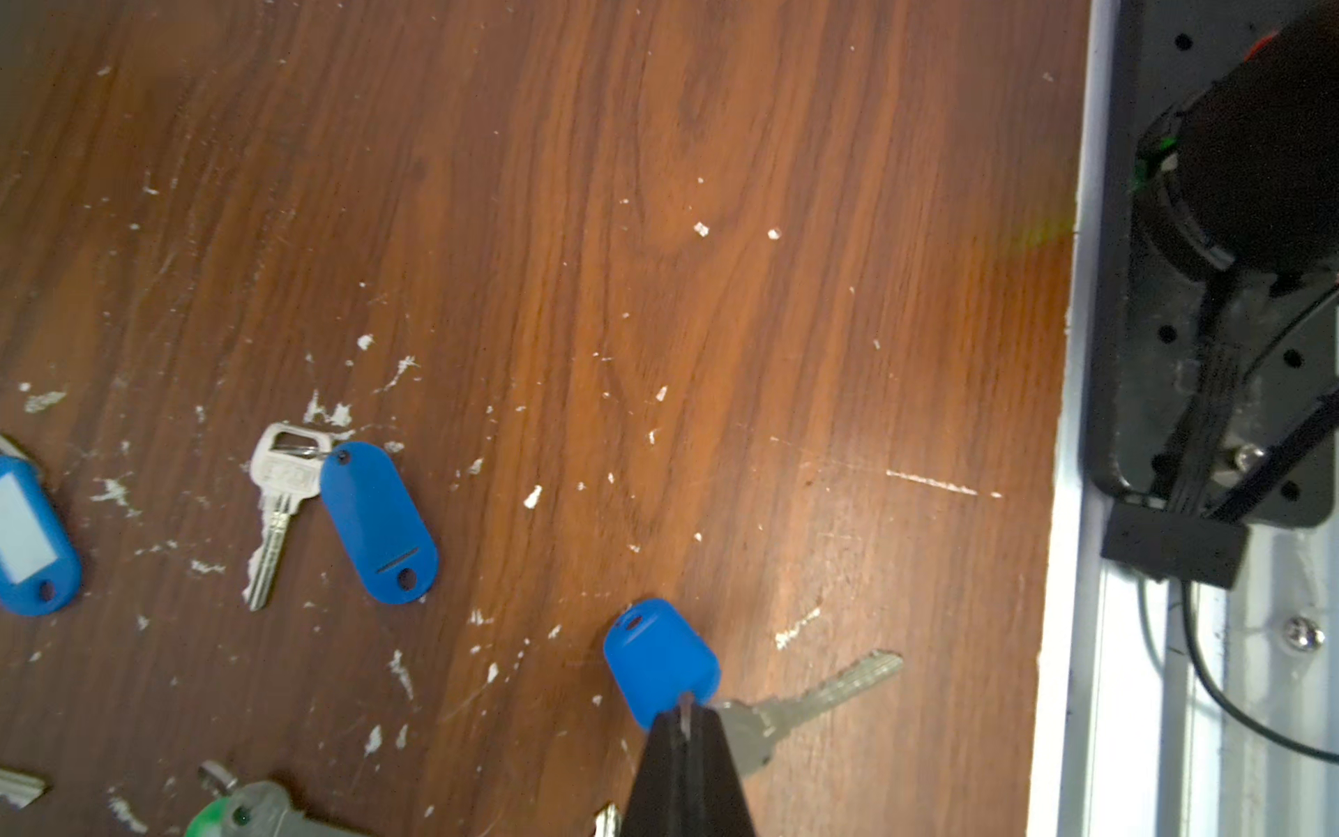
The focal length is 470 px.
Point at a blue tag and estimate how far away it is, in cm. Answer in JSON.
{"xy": [379, 524], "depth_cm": 13.9}
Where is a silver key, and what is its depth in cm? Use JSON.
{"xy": [286, 466], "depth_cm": 14.3}
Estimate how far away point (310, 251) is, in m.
0.152
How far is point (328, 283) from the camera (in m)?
0.151
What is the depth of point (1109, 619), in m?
0.150
